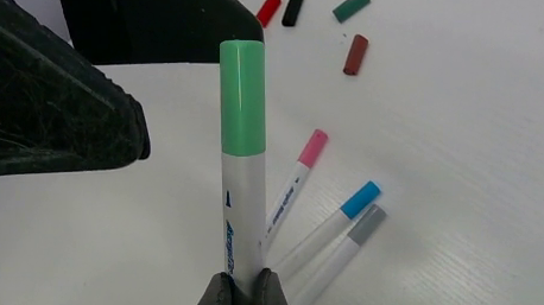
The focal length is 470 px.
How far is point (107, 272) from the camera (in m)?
0.439
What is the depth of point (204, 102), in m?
0.437
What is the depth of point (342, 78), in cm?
37.7
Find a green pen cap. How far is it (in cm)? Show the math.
Pixel: (242, 56)
Endpoints: (241, 40), (243, 155)
Size in pixels = sqrt((243 - 241)**2 + (155 - 40)**2) = 115 px
Actual size ~ 2.9 cm
Depth = focal length * actual size / size in pixels = 470 * 2.9 / 115 = 11.9 cm
